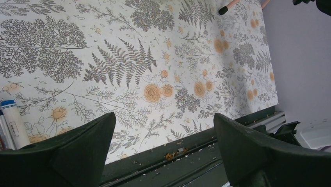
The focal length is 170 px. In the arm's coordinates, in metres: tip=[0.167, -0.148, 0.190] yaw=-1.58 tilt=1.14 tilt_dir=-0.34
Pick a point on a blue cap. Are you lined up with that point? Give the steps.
Blue cap: pixel (7, 103)
Where the gripper would land, going straight down: (104, 118)
Error right in the picture: about -0.127 m
Error up in the picture: about 0.018 m
Picture right, in the arm's axes = (cos(yaw), sin(yaw)) = (cos(-1.58), sin(-1.58)) = (-0.009, -1.000)
Picture up, in the arm's axes = (-sin(yaw), cos(yaw)) = (1.000, -0.009)
Move = error right * picture right + error up * picture up = -0.127 * (-0.009, -1.000) + 0.018 * (1.000, -0.009) = (0.019, 0.127) m
Goal = tip + move = (0.167, -0.148) + (0.019, 0.127) = (0.186, -0.021) m
Length of the move = sqrt(0.019^2 + 0.127^2) = 0.128 m
Lined up (within 0.02 m)? 0.128 >= 0.02, so no
